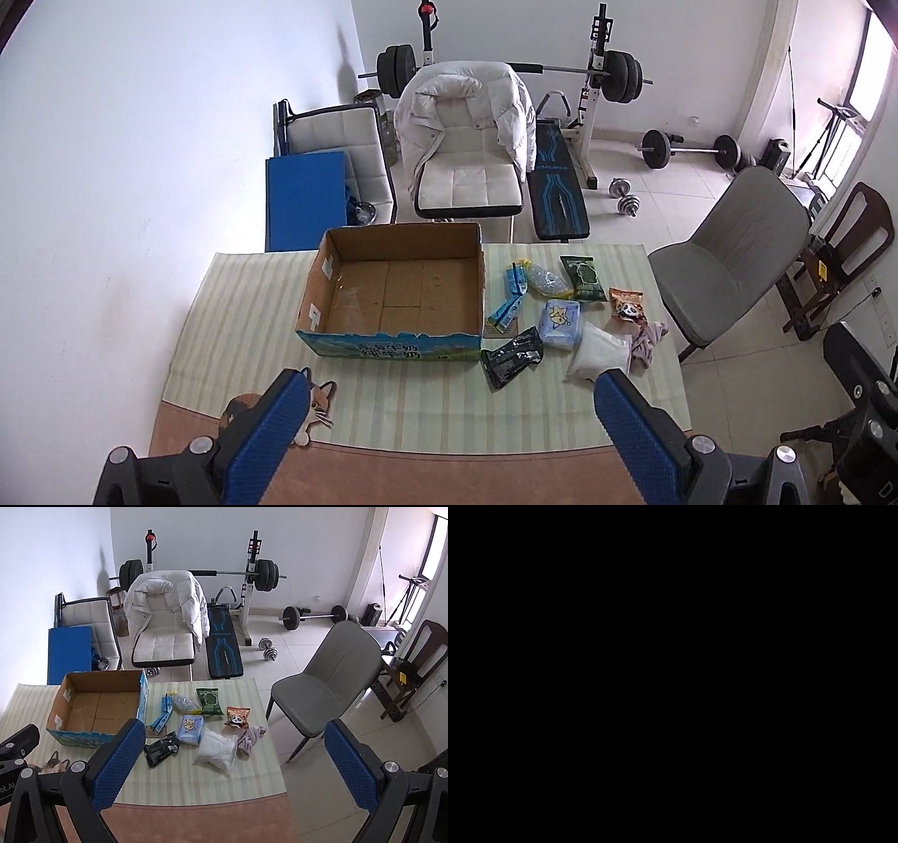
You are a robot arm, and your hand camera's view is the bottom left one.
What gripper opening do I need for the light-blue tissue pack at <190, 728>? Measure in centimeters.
8.8 centimeters.

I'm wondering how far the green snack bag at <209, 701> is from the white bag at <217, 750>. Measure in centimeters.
21.3 centimeters.

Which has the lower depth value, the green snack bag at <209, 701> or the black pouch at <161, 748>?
The black pouch.

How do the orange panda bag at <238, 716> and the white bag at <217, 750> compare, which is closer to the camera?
The white bag.

